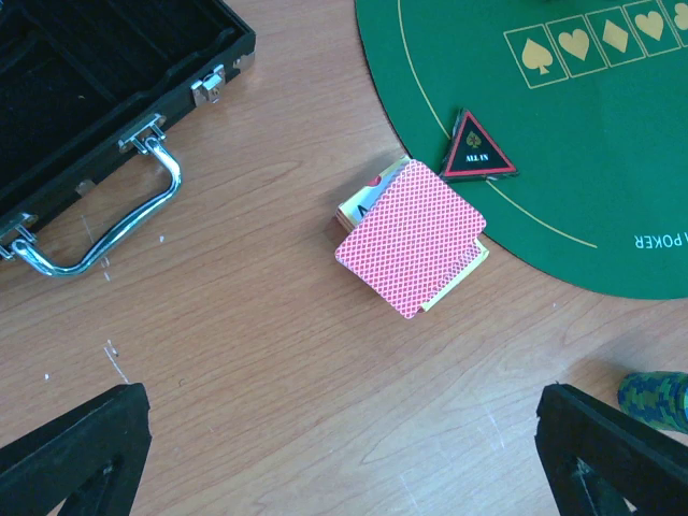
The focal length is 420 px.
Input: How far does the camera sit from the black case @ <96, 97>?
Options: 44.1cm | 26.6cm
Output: 26.6cm
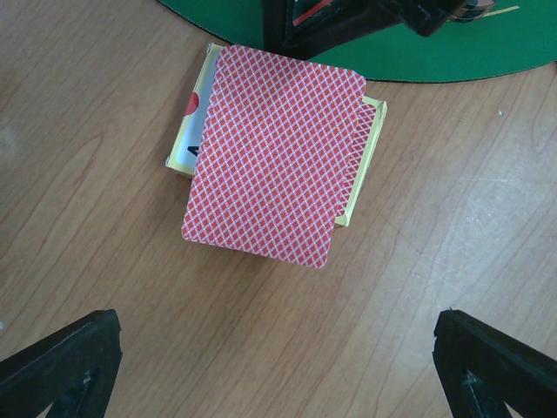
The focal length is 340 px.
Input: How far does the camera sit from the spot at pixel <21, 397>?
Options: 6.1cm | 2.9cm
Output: 6.1cm
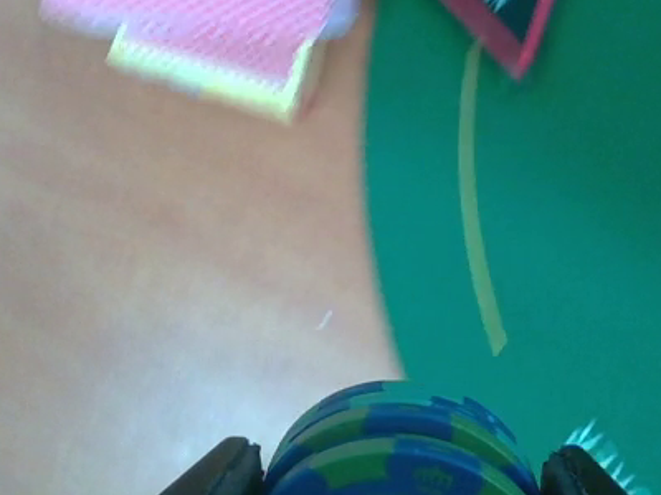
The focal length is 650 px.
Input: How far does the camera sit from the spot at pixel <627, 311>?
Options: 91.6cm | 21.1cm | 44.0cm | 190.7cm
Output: 21.1cm
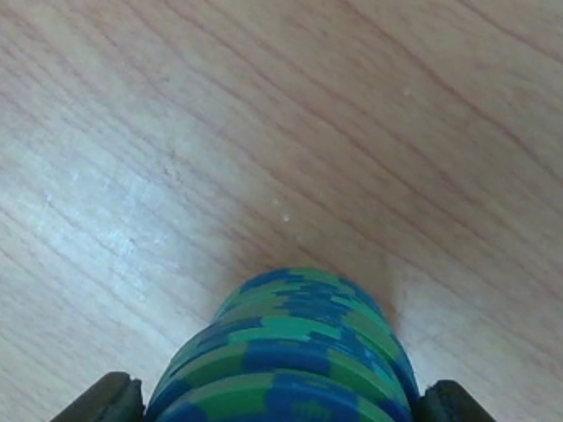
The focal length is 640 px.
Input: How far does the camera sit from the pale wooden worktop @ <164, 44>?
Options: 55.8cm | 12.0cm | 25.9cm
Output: 12.0cm
